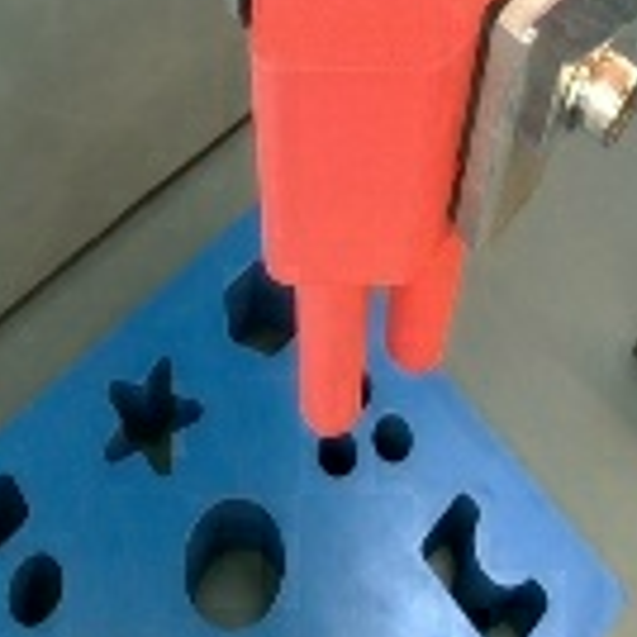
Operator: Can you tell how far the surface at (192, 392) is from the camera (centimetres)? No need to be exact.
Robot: 35 cm.
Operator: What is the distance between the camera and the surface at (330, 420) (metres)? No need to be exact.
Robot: 0.18 m.
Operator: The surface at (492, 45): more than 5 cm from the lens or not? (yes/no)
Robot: Yes.
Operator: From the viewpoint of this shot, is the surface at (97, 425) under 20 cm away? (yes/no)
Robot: No.
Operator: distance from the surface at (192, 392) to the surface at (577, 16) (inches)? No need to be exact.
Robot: 11 in.
